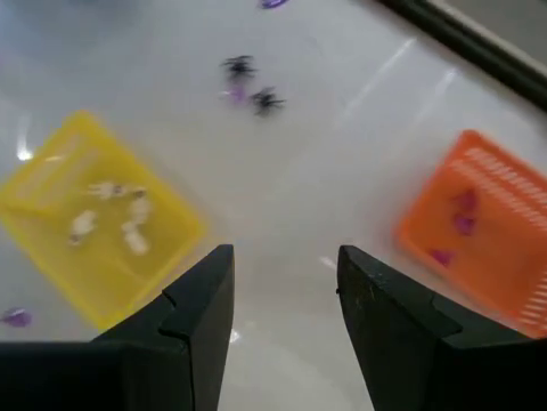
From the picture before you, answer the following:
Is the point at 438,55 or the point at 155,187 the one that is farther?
the point at 438,55

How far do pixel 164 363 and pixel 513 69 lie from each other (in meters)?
0.428

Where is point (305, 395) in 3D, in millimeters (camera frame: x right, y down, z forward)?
(27, 162, 318)

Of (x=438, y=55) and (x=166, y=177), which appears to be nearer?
(x=166, y=177)

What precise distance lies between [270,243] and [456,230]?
170 mm

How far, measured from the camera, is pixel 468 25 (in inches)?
14.61

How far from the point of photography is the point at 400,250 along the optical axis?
0.341 meters

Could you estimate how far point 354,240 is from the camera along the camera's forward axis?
34.3 centimetres

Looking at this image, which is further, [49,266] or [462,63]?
[462,63]

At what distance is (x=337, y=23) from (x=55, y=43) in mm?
298

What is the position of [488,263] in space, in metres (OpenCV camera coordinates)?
(0.192, 0.052, 0.338)

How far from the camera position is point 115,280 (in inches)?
12.91

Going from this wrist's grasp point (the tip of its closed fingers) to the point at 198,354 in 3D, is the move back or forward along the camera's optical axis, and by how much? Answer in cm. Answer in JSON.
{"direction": "back", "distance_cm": 4.8}

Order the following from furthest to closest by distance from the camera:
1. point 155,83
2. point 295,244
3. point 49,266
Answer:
point 155,83, point 295,244, point 49,266

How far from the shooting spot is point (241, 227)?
34.4cm

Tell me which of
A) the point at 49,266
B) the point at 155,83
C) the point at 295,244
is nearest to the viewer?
the point at 49,266

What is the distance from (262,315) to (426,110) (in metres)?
0.252

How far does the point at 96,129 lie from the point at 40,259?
115 mm

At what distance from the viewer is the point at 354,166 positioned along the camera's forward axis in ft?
1.167

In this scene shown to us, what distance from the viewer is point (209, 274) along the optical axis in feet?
0.273

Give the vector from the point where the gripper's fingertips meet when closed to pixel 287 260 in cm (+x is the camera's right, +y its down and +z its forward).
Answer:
(0.6, 3.2, 22.9)

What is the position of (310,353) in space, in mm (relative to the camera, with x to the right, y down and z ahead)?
(32, 128, 324)

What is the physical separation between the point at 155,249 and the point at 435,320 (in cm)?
30.0

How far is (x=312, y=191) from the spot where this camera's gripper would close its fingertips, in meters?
0.245

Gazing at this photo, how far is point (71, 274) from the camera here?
298 millimetres

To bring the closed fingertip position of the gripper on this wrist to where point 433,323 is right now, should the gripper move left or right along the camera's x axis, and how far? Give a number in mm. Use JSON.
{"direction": "right", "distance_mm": 21}

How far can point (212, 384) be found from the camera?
0.076m
